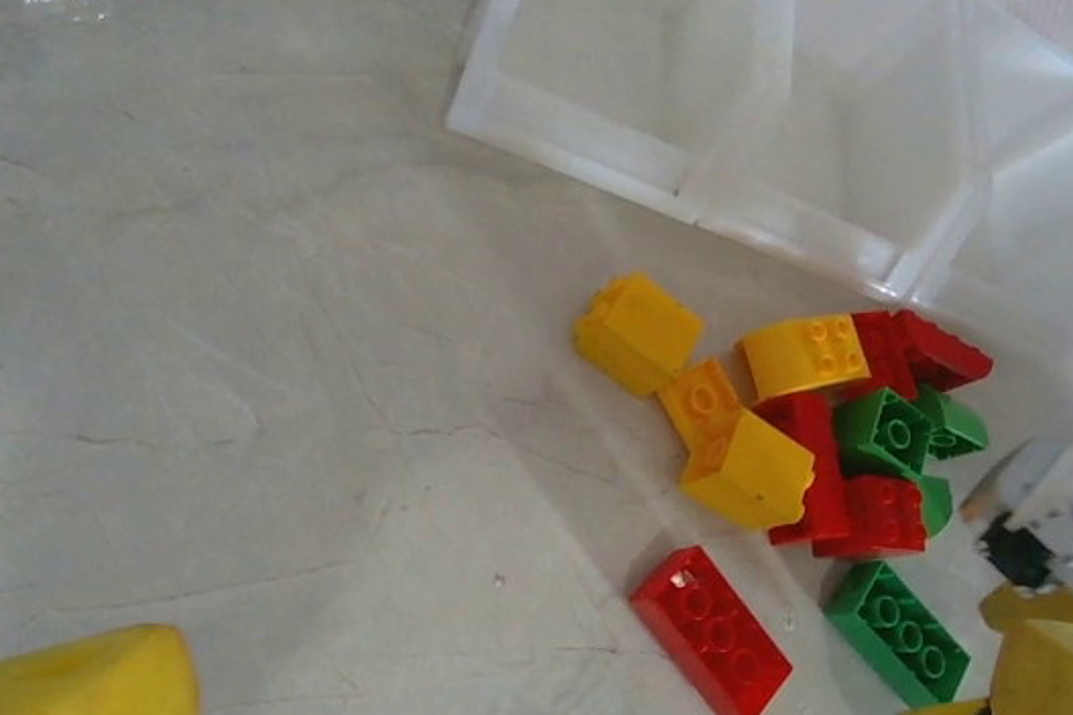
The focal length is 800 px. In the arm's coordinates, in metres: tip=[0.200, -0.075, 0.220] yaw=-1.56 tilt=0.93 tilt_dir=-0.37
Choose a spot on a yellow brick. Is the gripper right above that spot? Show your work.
Yellow brick: at (752, 474)
Where the gripper would land: (309, 681)
Error right in the image ≈ 0.152 m
Error up in the image ≈ 0.075 m
Image right, in the arm's axes = (cos(yaw), sin(yaw)) = (cos(-1.56), sin(-1.56)) = (0.011, -1.000)
Image up, in the arm's axes = (-sin(yaw), cos(yaw)) = (1.000, 0.011)
Move = error right × image right + error up × image up = 0.152 × (0.011, -1.000) + 0.075 × (1.000, 0.011) = (0.077, -0.151) m
Target = tip + move = (0.200, -0.075) + (0.077, -0.151) = (0.277, -0.226) m
Length of the move = √(0.077² + (-0.151)²) = 0.169 m
Lined up (within 0.02 m)? 0.169 ≥ 0.02, so no
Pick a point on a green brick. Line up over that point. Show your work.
Green brick: at (874, 610)
Where the gripper would land: (309, 681)
Error right in the image ≈ 0.232 m
Error up in the image ≈ 0.028 m
Image right, in the arm's axes = (cos(yaw), sin(yaw)) = (cos(-1.56), sin(-1.56)) = (0.011, -1.000)
Image up, in the arm's axes = (-sin(yaw), cos(yaw)) = (1.000, 0.011)
Move = error right × image right + error up × image up = 0.232 × (0.011, -1.000) + 0.028 × (1.000, 0.011) = (0.031, -0.232) m
Target = tip + move = (0.200, -0.075) + (0.031, -0.232) = (0.231, -0.307) m
Length of the move = √(0.031² + (-0.232)²) = 0.234 m
Lined up before moving (within 0.02 m)? 0.234 ≥ 0.02, so no
